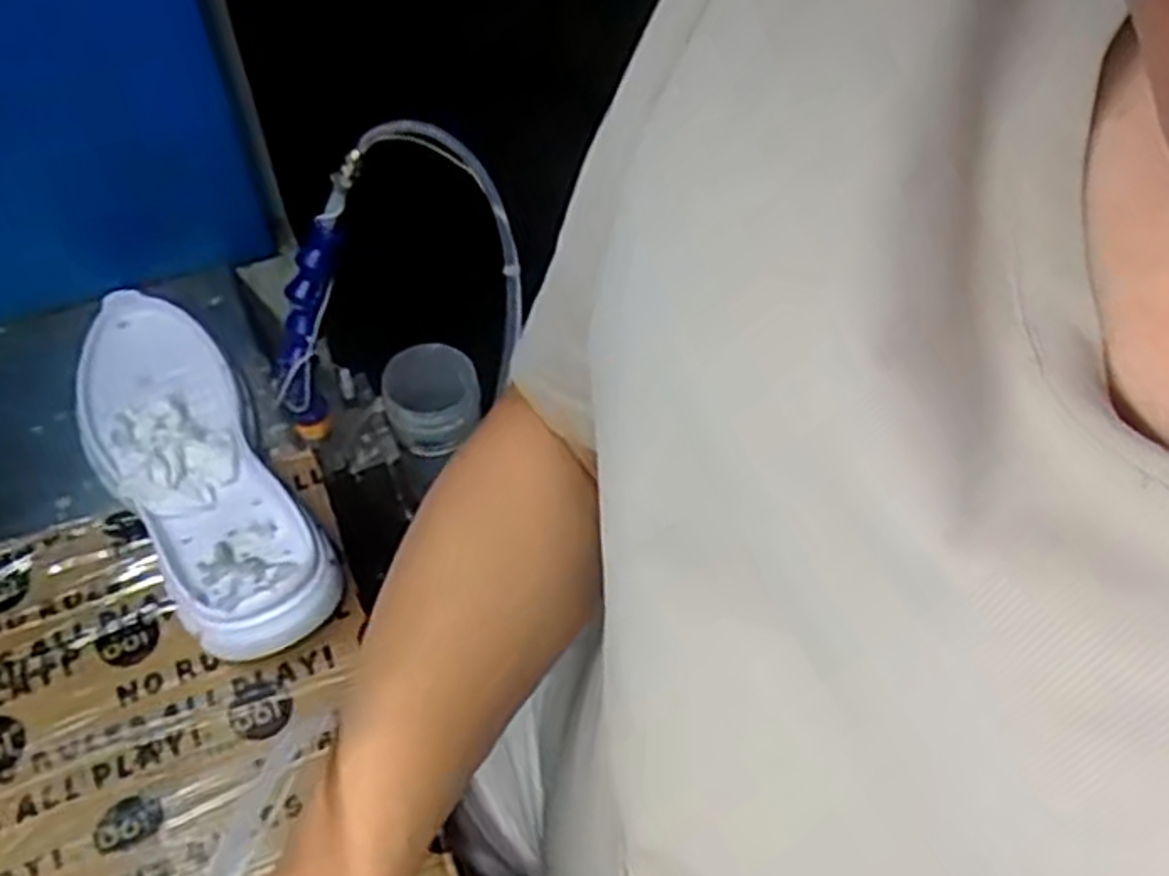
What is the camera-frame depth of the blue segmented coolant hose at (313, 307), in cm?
60.8
